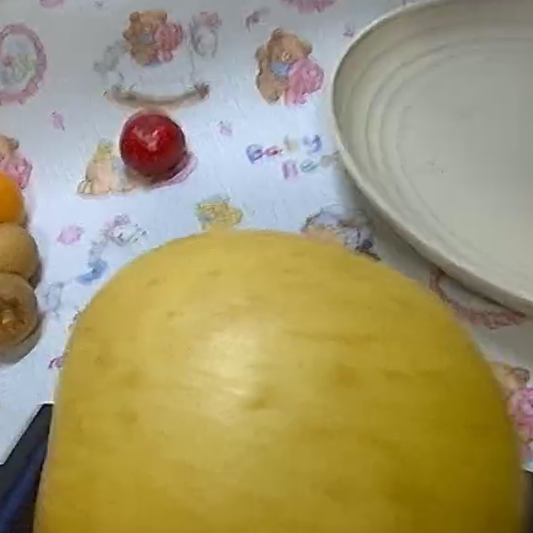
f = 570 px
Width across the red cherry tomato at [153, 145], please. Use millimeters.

Around 27 mm

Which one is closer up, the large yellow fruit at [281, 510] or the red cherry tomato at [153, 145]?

The large yellow fruit

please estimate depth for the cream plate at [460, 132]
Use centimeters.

Around 20.6 cm

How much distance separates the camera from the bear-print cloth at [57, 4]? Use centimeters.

Around 19.3 cm

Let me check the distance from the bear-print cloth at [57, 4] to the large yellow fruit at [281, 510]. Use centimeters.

Around 20.1 cm

